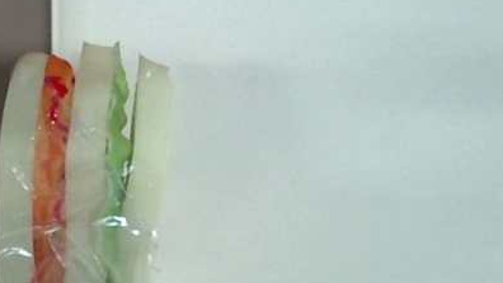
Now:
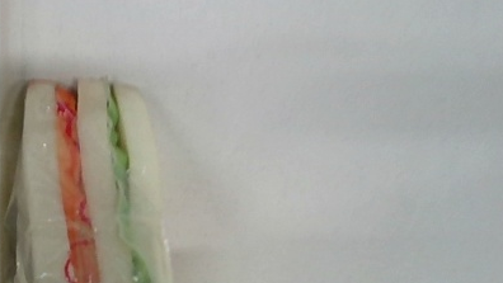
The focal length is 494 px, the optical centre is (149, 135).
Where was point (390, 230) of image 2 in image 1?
[385, 151]
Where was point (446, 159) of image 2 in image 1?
[435, 89]
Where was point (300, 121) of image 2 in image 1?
[307, 56]
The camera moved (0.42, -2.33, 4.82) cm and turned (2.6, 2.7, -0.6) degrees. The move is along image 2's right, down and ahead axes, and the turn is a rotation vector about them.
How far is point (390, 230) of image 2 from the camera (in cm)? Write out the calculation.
Same point in image 1: (385, 151)
Lens distortion: small
Corrected for the turn = (385, 151) rotated by (-2.6, -2.7, 0.6) degrees = (357, 175)
Parallax in y = 175 − 230 = -55 px
Pixels from centre = 175 − 135 = 40 px
Depth = (focal length × move down − pixels from centre × move ahead) / parallax = (494 × (-2.33) − 40 × 4.82) / (-55) = (-1151.02 − 192.8) / (-55) = -1343.82 / (-55) = 24.4 cm
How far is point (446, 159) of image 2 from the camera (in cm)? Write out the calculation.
Same point in image 1: (435, 89)
Lens distortion: small
Corrected for the turn = (435, 89) rotated by (-2.6, -2.7, 0.6) degrees = (404, 115)
Parallax in y = 115 − 159 = -44 px
Pixels from centre = 115 − 135 = -20 px
Depth = (focal length × move down − pixels from centre × move ahead) / parallax = (494 × (-2.33) − (-20) × 4.82) / (-44) = (-1151.02 − (-96.4)) / (-44) = -1054.62 / (-44) = 24.0 cm
